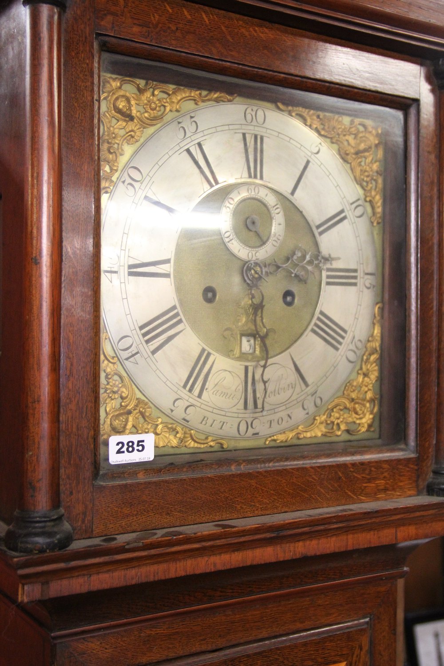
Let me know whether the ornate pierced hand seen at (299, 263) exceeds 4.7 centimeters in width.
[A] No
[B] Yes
A
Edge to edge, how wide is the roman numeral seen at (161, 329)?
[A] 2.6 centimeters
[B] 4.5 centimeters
A
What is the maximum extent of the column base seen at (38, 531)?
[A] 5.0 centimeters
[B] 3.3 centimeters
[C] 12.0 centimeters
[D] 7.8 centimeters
A
